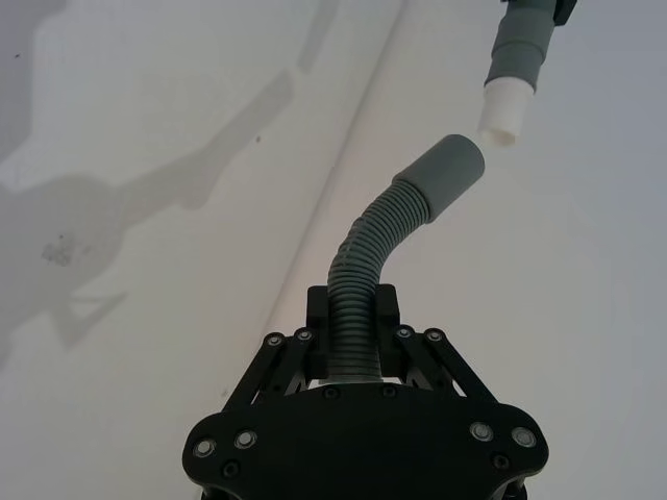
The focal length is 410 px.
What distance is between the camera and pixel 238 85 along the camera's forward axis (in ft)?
0.828

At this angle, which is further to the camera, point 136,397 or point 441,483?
point 136,397

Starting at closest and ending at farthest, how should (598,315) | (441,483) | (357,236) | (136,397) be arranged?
(441,483), (357,236), (136,397), (598,315)

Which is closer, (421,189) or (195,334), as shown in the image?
(421,189)

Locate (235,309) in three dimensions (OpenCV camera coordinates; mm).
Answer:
(-80, 47, 324)

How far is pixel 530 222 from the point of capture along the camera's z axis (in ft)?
1.460

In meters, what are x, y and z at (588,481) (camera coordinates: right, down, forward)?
(0.243, 0.223, 0.389)

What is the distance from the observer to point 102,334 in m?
0.233

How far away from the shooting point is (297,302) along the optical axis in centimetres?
39.6

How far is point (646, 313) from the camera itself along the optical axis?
15.21 inches

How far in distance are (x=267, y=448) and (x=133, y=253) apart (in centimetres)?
17.3

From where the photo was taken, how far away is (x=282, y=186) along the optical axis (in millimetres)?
320

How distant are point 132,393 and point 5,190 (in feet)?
0.498

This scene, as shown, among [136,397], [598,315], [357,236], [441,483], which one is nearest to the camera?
[441,483]

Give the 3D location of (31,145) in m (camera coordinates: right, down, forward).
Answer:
(-0.131, -0.045, 0.175)

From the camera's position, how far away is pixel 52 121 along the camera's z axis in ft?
0.584

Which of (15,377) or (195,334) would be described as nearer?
(15,377)

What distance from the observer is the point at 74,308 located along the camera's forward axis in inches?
8.45

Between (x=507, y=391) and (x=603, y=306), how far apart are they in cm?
12.7

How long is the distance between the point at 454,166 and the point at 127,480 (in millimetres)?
305

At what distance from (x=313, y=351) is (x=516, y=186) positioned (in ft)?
1.280

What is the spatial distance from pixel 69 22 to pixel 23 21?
16 millimetres

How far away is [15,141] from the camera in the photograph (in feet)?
0.556
